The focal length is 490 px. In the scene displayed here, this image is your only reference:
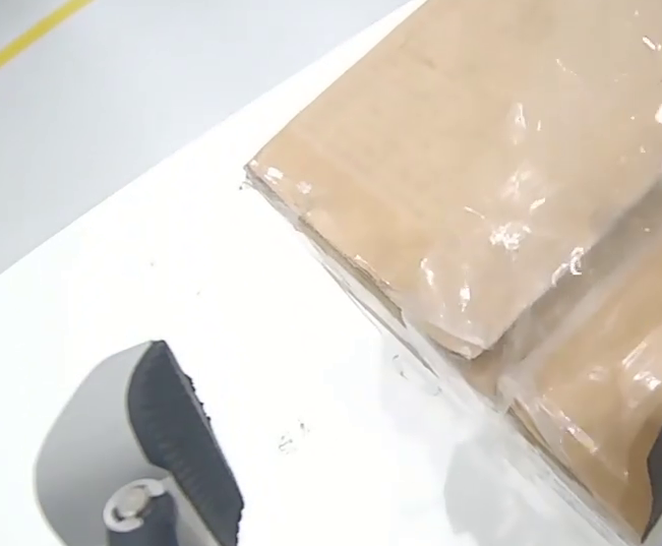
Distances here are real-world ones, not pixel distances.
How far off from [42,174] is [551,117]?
168.6 centimetres

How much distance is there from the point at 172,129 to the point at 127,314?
3.875 feet

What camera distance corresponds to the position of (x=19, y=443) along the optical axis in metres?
0.389

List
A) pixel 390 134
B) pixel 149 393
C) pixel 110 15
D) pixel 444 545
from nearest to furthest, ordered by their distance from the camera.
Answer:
pixel 149 393 < pixel 390 134 < pixel 444 545 < pixel 110 15

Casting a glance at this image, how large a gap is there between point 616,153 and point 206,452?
0.480ft

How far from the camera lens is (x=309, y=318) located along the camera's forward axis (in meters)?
0.347

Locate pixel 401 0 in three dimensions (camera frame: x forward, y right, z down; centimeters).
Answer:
(143.4, 19.6, -74.5)

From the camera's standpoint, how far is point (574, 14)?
17.6 centimetres

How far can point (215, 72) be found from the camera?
153.4cm

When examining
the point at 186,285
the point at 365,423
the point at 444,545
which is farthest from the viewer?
the point at 186,285

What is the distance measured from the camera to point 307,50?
4.776 feet

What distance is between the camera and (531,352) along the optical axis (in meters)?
0.129

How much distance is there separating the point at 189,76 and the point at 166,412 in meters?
1.613

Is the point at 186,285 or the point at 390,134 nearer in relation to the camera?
the point at 390,134

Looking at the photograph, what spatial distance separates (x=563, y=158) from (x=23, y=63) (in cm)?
216.1

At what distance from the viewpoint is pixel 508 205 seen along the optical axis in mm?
151

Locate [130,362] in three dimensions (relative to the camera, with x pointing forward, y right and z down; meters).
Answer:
(0.101, -0.039, 0.018)

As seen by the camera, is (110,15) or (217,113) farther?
(110,15)

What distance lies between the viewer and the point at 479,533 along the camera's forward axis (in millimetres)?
244

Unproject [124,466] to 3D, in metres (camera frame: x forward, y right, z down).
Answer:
(0.088, -0.036, 0.034)

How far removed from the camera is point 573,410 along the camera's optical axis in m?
0.118

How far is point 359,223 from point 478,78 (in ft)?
0.225

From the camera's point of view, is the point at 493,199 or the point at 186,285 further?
the point at 186,285
